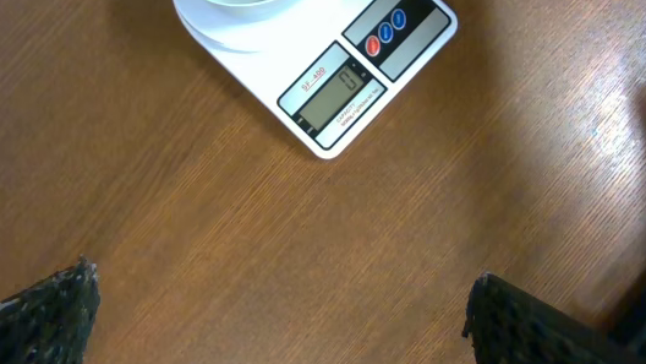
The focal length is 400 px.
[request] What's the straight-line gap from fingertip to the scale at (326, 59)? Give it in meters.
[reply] 0.238m
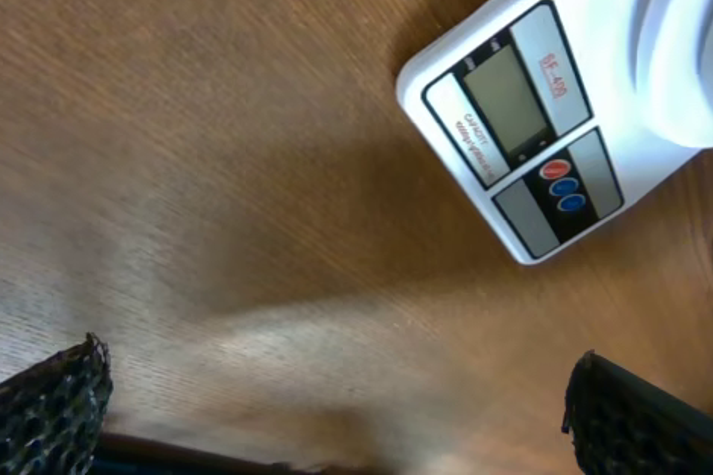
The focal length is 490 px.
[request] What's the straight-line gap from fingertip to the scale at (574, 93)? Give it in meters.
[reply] 0.162m
